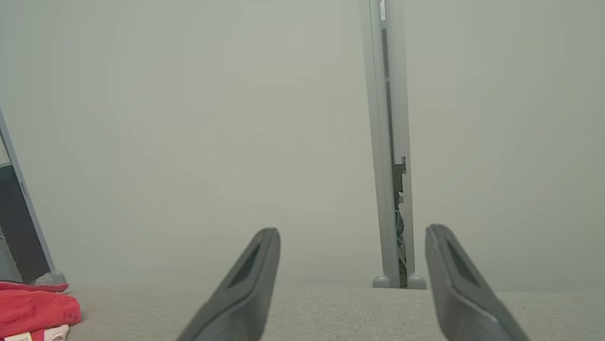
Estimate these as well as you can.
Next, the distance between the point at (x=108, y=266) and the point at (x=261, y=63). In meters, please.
0.686 m
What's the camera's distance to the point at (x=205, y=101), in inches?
30.9 in
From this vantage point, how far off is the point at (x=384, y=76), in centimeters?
65.9 cm
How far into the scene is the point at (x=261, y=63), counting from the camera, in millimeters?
721 mm
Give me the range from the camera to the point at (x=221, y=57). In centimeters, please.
74.7 cm
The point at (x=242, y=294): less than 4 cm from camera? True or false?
false
